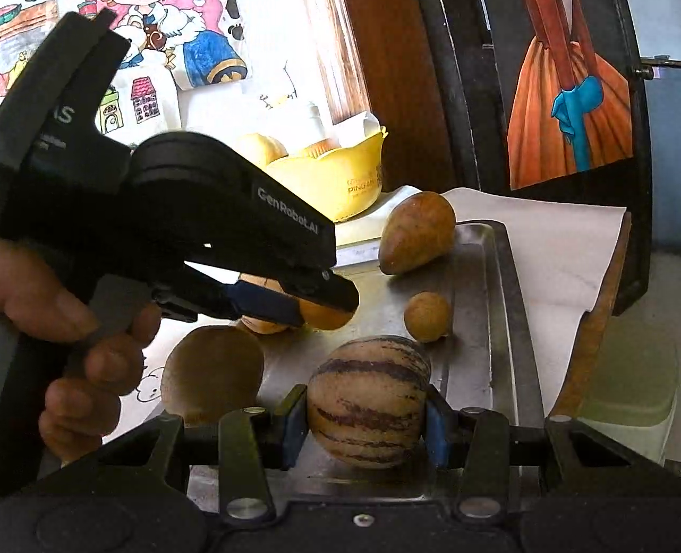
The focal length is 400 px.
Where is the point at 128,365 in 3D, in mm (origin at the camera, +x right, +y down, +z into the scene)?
(-72, 29, 119)

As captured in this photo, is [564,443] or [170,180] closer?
[564,443]

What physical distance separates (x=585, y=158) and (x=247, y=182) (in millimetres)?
1028

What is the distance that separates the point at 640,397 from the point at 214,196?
1.856 feet

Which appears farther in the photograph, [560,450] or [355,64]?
[355,64]

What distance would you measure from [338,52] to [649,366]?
2.167 feet

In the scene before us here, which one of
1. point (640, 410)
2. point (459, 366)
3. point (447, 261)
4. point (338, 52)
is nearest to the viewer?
point (459, 366)

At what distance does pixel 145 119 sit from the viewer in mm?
454

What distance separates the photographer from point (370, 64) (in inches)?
21.42

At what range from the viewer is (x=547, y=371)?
0.172 m

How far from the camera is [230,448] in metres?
0.075

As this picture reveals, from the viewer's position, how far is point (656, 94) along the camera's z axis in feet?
3.475

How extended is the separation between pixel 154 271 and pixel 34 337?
5.3cm

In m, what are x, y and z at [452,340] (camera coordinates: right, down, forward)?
(0.063, 0.035, 0.214)

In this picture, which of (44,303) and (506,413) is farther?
(506,413)

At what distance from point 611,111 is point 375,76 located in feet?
2.558

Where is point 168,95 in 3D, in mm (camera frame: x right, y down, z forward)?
(-238, -250, 468)

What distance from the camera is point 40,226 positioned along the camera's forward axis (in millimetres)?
96

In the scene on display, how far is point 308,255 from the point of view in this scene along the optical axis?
6.11 inches

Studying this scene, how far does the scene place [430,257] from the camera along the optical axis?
301 millimetres

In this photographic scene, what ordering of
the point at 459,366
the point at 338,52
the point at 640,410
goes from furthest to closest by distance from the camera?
the point at 338,52
the point at 640,410
the point at 459,366

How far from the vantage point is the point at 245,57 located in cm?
54.5

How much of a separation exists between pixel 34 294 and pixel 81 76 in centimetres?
7.1
